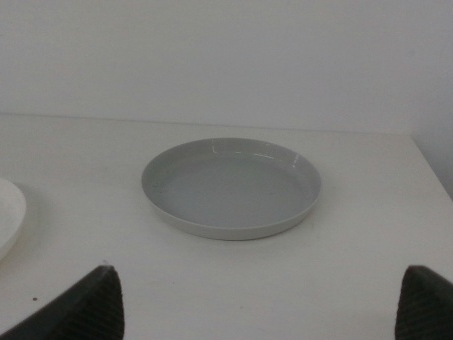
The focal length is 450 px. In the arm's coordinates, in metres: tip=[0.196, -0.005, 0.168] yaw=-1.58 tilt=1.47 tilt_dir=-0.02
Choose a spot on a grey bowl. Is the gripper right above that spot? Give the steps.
Grey bowl: at (232, 187)
Going straight down, the gripper lands: below the picture
Offset right in the picture ≈ -0.006 m
Offset up in the picture ≈ 0.335 m
Picture right, in the arm's axes = (cos(yaw), sin(yaw)) = (cos(-1.58), sin(-1.58)) = (-0.009, -1.000)
Picture up, in the arm's axes = (-sin(yaw), cos(yaw)) = (1.000, -0.009)
Move = offset right × picture right + offset up × picture up = -0.006 × (-0.009, -1.000) + 0.335 × (1.000, -0.009) = (0.335, 0.003) m
Target = tip + move = (0.196, -0.005) + (0.335, 0.003) = (0.531, -0.002) m
Length of the move = √(0.335² + 0.003²) = 0.335 m
Lined up (within 0.02 m)? 0.335 ≥ 0.02, so no
